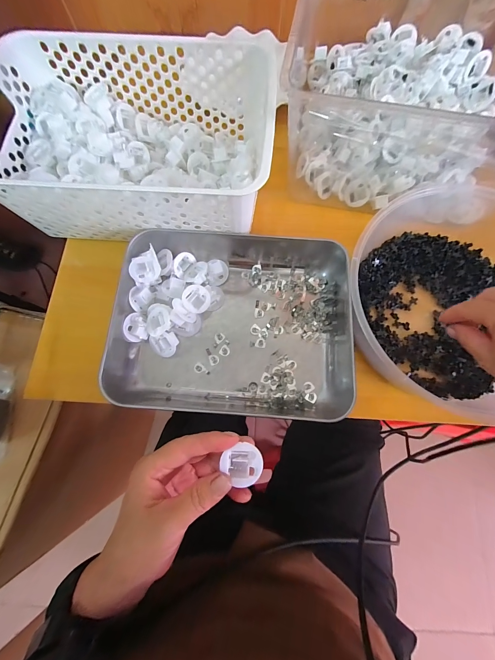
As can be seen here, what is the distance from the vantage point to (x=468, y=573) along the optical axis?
680 millimetres

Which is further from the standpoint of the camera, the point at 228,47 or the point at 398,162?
the point at 398,162

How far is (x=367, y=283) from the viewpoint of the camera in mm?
322

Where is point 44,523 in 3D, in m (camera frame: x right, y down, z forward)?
(-0.297, 0.283, 0.390)

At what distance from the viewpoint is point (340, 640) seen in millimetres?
210

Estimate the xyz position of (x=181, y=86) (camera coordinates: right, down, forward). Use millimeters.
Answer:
(-82, -305, 333)

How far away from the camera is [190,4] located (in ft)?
1.788

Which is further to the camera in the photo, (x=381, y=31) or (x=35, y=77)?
(x=381, y=31)

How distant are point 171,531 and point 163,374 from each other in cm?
15.9

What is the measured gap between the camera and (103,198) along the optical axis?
259mm

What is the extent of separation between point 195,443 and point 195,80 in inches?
16.25

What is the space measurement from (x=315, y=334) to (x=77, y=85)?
0.432m

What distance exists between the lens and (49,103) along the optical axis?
312 millimetres

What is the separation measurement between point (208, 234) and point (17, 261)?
882mm

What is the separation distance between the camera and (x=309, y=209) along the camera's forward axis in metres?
0.375

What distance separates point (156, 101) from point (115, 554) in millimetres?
487

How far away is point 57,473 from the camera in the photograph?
38.9 centimetres

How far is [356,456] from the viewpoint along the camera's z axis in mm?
407

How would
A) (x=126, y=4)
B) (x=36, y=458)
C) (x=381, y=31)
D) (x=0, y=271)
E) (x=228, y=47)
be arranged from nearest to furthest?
(x=228, y=47), (x=36, y=458), (x=381, y=31), (x=126, y=4), (x=0, y=271)

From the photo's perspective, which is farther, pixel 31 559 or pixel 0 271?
pixel 0 271

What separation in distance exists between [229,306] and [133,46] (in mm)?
311

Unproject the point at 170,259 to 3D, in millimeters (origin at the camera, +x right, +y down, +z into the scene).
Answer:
(-93, -85, 321)

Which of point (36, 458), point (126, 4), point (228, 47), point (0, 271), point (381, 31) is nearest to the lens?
point (228, 47)
